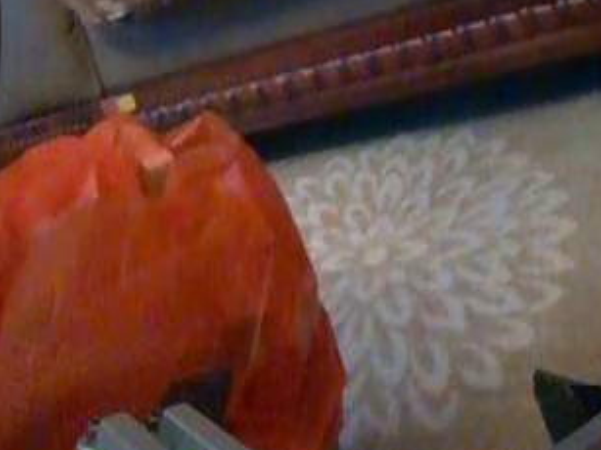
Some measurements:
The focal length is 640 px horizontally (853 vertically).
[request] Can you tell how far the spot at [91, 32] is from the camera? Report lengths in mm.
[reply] Somewhere near 918 mm.
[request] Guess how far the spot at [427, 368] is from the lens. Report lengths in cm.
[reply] Looks like 60.3 cm.
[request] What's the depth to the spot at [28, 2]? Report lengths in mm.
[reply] I'd say 912 mm.
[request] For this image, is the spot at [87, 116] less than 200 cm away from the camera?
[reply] yep
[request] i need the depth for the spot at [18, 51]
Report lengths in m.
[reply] I'd say 0.953 m.
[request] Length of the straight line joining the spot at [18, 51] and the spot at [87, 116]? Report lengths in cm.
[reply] About 12.0 cm.
